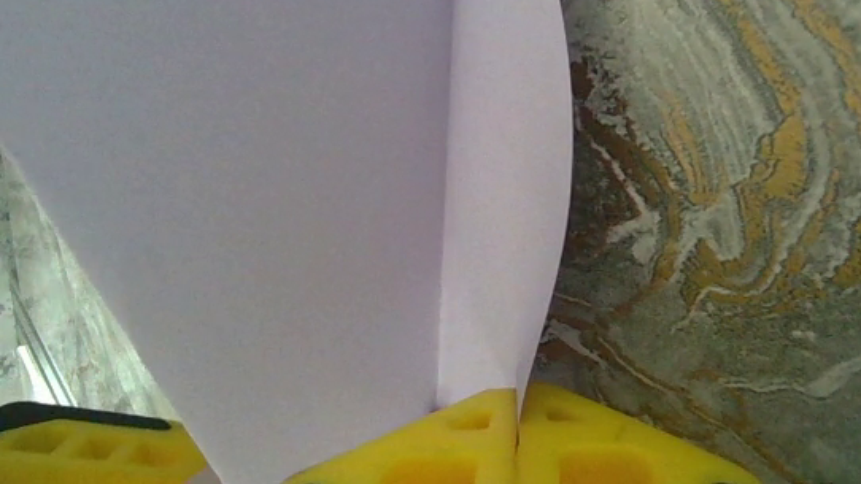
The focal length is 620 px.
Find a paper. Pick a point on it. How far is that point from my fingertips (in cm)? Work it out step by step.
Where the fingertips would meet: pixel (517, 417), depth ≈ 9.3 cm
Paper: pixel (288, 103), depth ≈ 10.1 cm
Ahead = object depth - fingertip depth = 10.1 - 9.3 = 0.8 cm
Right of the fingertips ≈ -3.7 cm
Down from the fingertips ≈ -4.8 cm
Total distance = √(ahead² + right² + down²) = √(0.8² + (-3.7)² + (-4.8)²) = 6.1 cm
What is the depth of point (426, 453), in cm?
7.1
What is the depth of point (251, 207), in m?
0.10
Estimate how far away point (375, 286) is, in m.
0.11
